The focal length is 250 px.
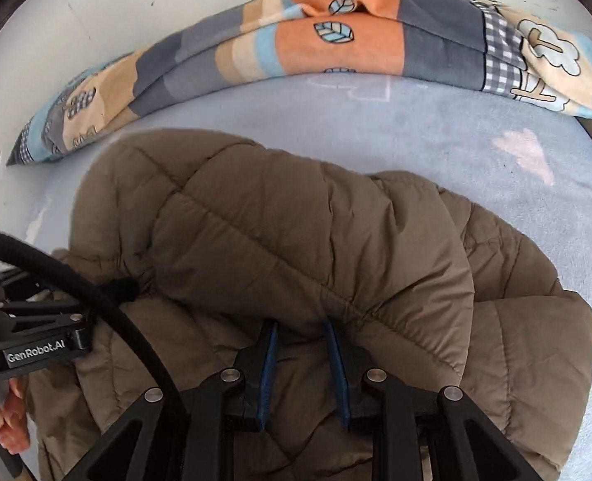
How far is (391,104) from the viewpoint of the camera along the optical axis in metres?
0.255

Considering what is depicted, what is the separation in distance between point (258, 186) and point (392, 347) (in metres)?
0.091

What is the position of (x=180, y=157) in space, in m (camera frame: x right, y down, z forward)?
(-0.061, -0.045, 0.120)

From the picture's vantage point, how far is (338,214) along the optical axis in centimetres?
10.9

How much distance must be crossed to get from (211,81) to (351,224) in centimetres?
36.9

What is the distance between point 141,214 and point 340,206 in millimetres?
105

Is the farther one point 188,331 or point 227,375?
point 188,331

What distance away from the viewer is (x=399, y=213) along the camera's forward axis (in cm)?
11.4

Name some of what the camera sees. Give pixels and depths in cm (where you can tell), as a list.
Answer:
- bed sheet [451,121]: 22.8 cm
- brown jacket [306,233]: 10.6 cm
- patchwork quilt [347,39]

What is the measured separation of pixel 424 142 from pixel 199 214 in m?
0.226

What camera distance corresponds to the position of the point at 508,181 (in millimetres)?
178

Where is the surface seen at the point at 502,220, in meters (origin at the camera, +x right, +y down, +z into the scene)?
(0.138, -0.017, 0.129)

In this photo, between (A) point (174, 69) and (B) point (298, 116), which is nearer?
(B) point (298, 116)

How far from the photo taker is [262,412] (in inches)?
2.38

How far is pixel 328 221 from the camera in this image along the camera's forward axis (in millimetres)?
108

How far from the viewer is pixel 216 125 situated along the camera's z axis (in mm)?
303

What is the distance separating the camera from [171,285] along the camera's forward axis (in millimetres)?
124

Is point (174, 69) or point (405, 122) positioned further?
point (174, 69)
